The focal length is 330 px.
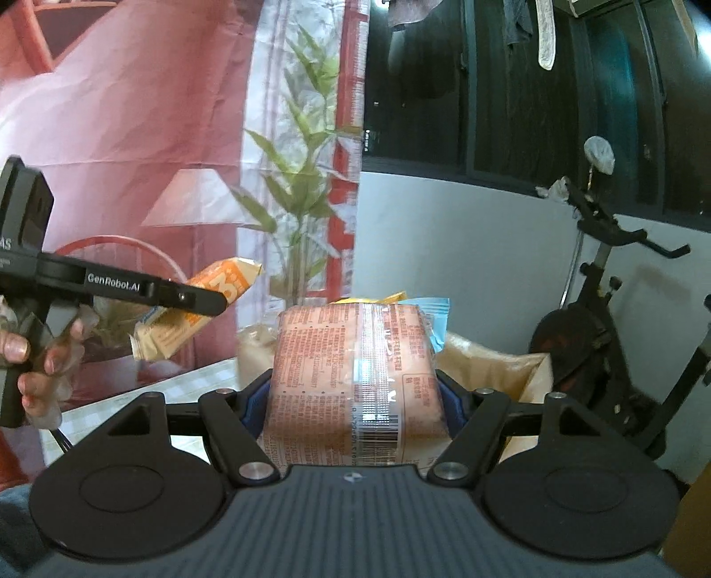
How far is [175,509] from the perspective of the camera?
4.1 centimetres

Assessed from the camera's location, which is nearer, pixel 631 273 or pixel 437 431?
pixel 437 431

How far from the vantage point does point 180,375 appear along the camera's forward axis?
0.621 metres

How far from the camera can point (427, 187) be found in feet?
4.032

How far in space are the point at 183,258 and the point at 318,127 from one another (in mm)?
469

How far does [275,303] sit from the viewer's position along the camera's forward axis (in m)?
0.825

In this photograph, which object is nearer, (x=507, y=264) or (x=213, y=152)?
(x=213, y=152)

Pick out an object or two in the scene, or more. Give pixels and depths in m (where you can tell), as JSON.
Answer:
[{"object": "plant", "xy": [307, 200], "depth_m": 0.814}, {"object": "bar pack", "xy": [175, 331]}, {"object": "wide brown-orange biscuit pack", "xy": [356, 378], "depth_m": 0.118}]

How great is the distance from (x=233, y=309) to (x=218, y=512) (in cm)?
73.9

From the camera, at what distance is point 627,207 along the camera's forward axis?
1147 millimetres

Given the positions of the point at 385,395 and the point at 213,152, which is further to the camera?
the point at 213,152

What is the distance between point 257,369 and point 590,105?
2.010 m

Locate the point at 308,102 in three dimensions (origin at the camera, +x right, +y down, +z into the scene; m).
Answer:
(-0.112, -0.484, 0.734)

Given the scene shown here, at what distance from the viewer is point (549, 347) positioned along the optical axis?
1239 millimetres

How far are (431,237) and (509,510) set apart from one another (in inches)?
51.08

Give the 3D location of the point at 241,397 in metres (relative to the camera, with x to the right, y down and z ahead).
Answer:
(-0.036, 0.034, 0.101)

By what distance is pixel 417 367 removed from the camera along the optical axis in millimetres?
121

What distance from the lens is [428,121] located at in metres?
1.326
